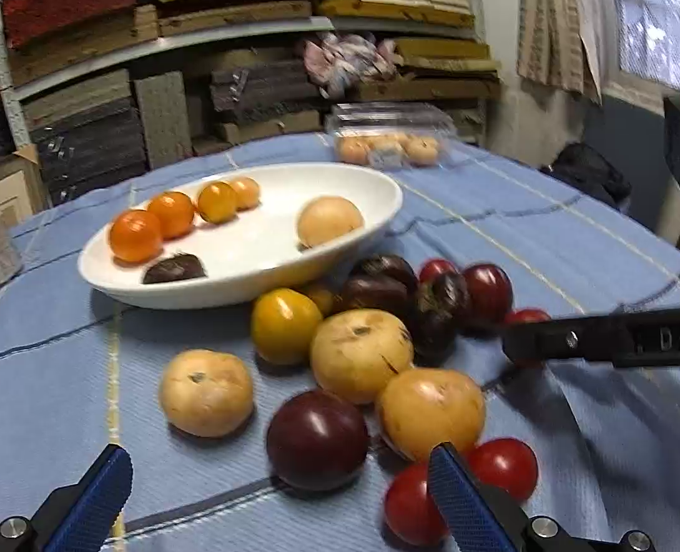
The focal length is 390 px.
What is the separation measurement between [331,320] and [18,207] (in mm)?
1306

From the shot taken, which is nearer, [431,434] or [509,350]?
[431,434]

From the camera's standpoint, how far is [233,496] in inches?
5.27

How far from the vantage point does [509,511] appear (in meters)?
0.072

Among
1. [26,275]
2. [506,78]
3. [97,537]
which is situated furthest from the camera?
[506,78]

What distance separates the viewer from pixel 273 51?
4.173ft

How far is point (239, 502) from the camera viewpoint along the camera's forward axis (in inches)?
5.17

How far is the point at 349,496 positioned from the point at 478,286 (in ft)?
0.427

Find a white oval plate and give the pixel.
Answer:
[342, 190]

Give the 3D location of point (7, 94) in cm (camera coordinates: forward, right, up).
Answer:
(82.5, -105.8, 69.4)

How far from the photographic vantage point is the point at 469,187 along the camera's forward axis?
0.439 metres

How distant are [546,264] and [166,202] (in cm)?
32.6

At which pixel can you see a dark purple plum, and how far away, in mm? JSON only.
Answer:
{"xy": [317, 439], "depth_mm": 126}

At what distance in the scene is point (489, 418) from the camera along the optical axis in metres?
0.168

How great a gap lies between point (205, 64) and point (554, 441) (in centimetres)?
145.7

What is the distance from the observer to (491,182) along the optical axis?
0.456 metres

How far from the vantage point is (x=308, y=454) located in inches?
4.86

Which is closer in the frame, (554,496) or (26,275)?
(554,496)

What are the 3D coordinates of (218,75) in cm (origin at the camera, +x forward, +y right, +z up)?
(117.8, -39.1, 72.6)
